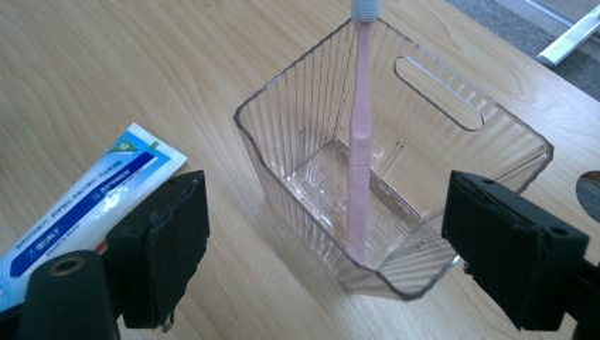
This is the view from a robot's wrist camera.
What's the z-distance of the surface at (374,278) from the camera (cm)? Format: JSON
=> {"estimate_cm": 12.3}
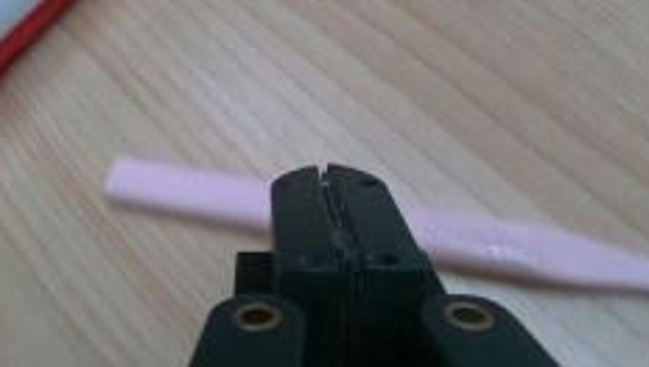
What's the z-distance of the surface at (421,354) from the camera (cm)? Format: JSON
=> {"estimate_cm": 7.2}
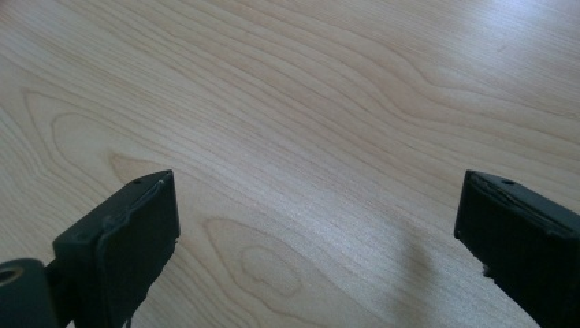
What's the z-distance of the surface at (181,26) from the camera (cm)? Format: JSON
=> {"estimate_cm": 17.9}
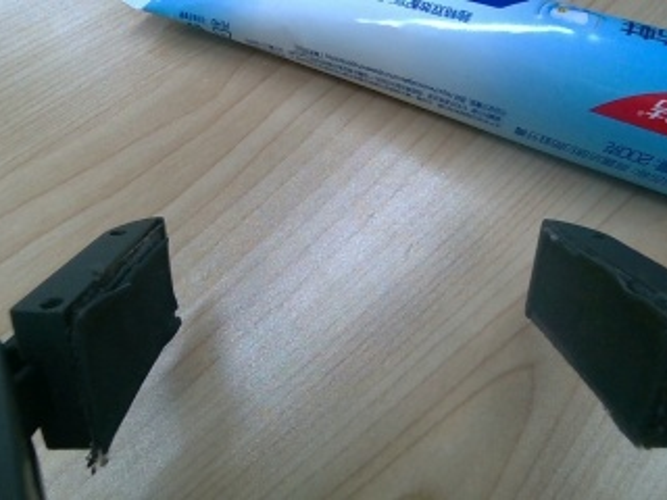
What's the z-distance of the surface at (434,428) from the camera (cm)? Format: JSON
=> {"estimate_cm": 10.9}
